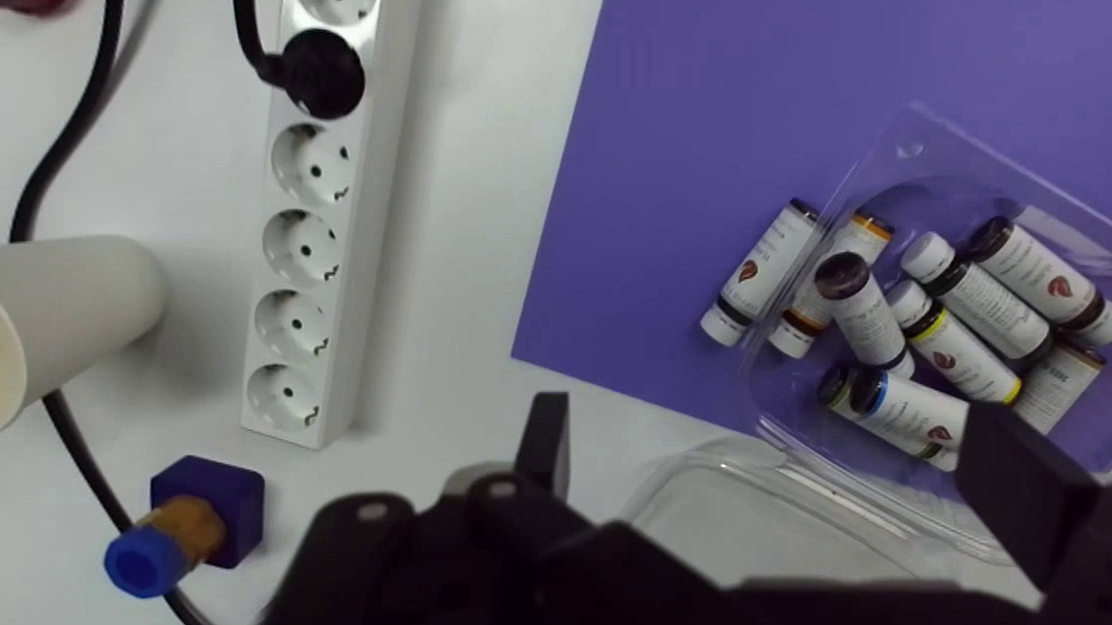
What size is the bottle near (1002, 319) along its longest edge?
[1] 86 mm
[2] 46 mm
1

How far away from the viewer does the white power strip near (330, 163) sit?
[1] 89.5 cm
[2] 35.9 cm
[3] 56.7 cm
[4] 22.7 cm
2

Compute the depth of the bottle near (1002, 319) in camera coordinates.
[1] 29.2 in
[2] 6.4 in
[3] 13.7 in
3

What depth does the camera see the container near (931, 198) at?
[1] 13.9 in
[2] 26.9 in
1

